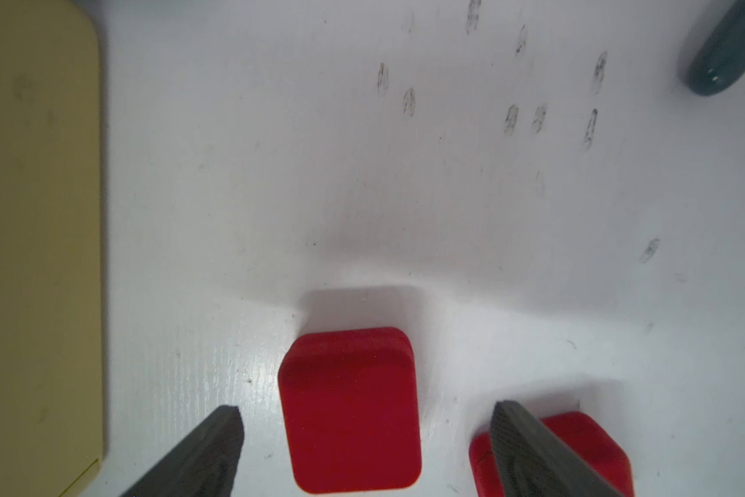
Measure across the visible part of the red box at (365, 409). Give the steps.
Real size ≈ 5.2 cm
Edges: (283, 415), (417, 406)
Apparent size = √((417 - 283)² + (415 - 406)²) = 134 px
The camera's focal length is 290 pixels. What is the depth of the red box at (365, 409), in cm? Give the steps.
Distance from the camera = focal length × real size / apparent size = 290 × 5.2 / 134 = 11.3 cm
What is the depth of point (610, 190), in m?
0.118
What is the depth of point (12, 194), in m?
0.081
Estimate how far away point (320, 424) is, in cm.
11.4
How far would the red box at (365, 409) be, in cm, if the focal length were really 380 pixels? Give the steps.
Distance from the camera = focal length × real size / apparent size = 380 × 5.2 / 134 = 14.7 cm
